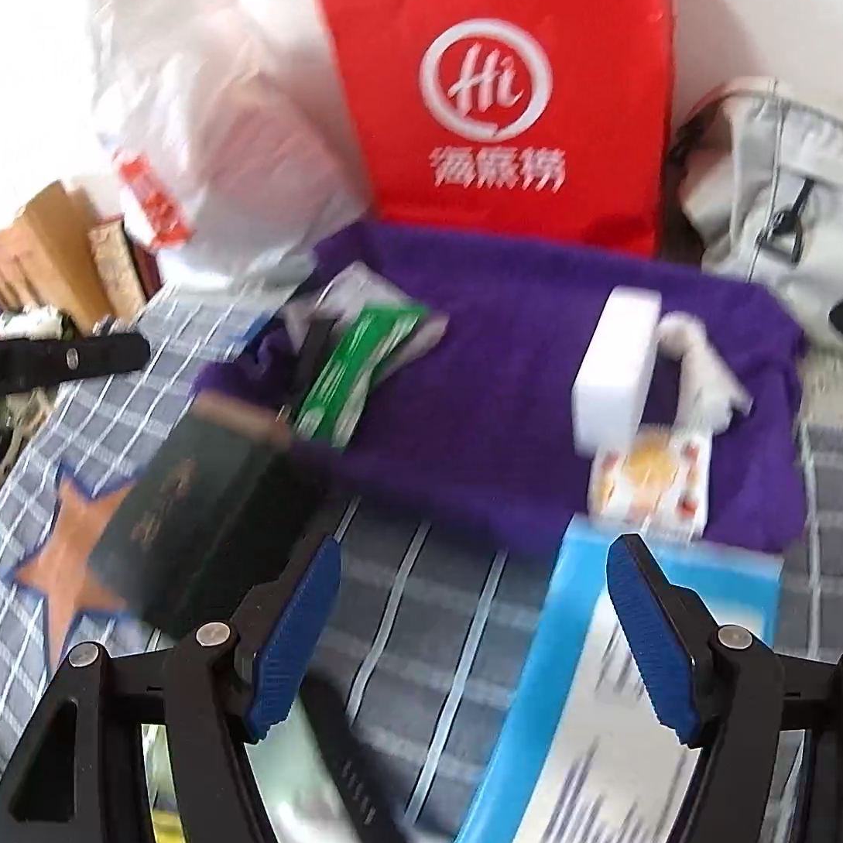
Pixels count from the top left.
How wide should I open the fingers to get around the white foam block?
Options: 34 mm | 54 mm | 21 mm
34 mm
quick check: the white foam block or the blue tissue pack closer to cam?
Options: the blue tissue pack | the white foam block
the blue tissue pack
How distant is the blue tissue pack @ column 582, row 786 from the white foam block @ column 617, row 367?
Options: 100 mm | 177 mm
177 mm
